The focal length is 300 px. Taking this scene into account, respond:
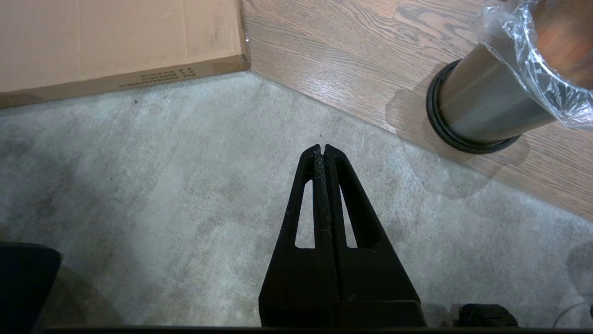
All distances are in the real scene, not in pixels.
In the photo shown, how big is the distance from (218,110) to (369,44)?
1.351 ft

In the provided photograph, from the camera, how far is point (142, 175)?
2.364ft

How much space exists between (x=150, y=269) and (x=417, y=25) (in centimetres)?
87.6

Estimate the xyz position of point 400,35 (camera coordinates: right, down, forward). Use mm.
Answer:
(264, -347, 758)

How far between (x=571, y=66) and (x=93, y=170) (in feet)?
3.33

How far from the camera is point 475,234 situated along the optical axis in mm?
666

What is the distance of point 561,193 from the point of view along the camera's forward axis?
0.67 metres

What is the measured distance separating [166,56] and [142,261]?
47.1cm

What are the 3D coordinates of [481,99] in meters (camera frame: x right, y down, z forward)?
(0.343, -0.137, 0.552)

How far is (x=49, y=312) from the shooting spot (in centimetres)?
68.9

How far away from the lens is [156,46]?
68.7 cm

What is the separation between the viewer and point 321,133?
0.72 metres

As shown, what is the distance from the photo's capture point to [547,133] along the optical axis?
0.70 metres

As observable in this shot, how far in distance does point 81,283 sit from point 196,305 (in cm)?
27.8

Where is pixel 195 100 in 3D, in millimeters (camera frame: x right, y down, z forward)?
(-247, -179, 742)

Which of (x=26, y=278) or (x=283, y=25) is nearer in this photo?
(x=26, y=278)

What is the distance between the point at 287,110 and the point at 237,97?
0.416 feet

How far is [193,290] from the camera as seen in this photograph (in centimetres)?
67.3

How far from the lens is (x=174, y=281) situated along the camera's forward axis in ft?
2.23
